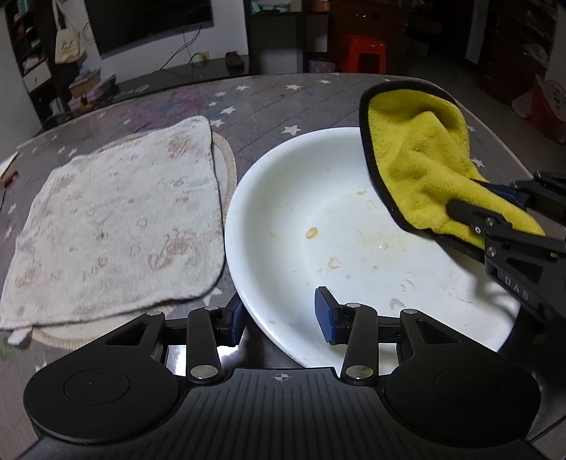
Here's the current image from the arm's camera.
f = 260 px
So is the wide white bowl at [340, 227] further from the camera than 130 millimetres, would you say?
yes
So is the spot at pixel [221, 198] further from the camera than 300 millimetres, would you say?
no
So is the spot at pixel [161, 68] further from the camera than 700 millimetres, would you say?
yes
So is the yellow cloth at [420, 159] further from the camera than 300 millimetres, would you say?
no
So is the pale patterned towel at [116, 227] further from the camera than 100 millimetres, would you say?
yes
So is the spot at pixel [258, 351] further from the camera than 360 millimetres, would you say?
no
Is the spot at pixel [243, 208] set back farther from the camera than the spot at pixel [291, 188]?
no
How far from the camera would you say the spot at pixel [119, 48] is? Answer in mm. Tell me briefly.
Estimated at 1504 millimetres.
